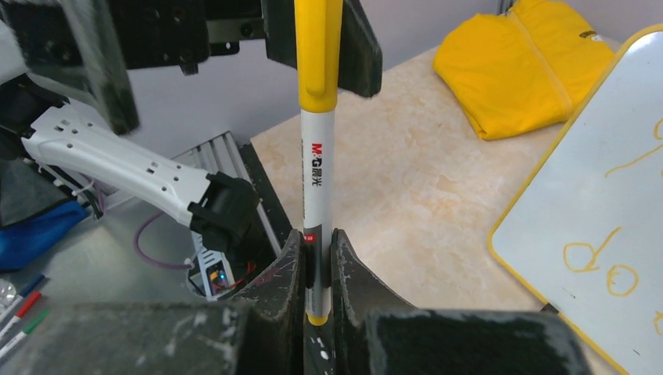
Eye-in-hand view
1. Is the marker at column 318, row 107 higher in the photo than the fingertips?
yes
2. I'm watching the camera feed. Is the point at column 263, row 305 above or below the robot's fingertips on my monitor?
below
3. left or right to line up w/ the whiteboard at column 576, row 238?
right
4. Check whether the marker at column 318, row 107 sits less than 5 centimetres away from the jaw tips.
no
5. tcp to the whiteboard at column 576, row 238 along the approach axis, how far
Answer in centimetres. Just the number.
10.5
